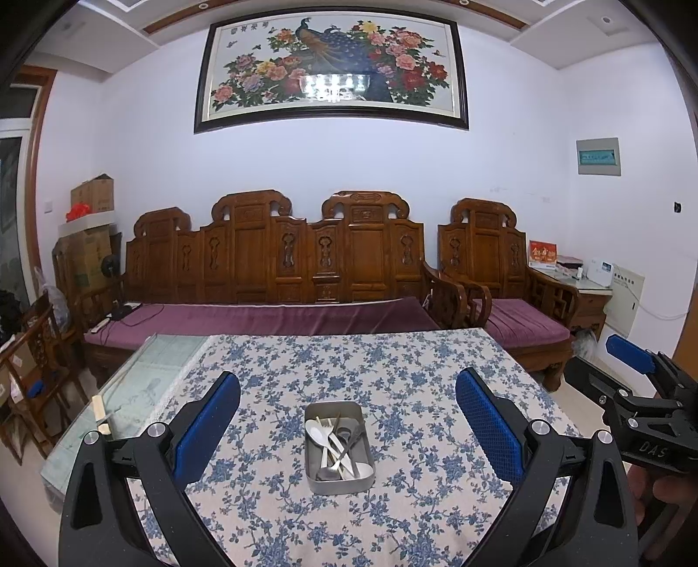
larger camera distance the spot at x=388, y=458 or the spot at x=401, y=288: spot at x=401, y=288
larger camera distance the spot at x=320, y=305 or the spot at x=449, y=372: spot at x=320, y=305
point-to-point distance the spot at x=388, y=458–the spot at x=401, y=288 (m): 1.20
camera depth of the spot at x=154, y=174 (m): 1.39
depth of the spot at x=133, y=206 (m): 1.44
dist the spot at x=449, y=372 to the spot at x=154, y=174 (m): 2.11
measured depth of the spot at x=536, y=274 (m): 1.47
